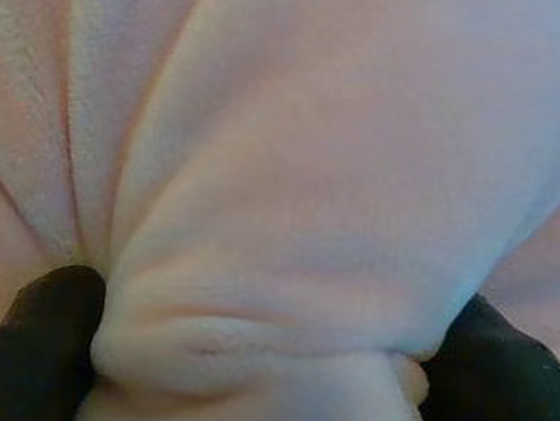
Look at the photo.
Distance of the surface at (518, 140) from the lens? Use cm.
7.4
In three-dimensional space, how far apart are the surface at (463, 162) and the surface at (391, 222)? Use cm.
1.0
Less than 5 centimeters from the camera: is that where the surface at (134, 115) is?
No.
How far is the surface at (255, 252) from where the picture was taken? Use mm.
66
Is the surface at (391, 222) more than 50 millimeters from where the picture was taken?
Yes.
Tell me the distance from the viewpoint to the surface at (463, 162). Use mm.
71
